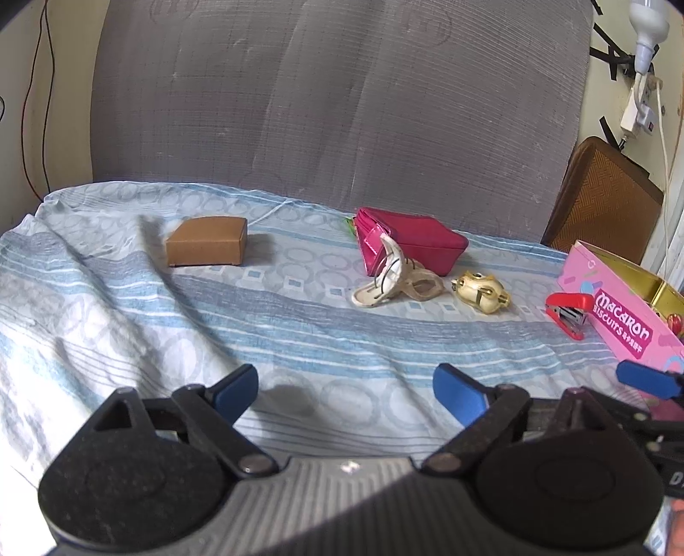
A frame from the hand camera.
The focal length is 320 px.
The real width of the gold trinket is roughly 3.5 cm.
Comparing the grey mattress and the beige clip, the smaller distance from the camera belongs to the beige clip.
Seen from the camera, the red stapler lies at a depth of 28.4 cm.
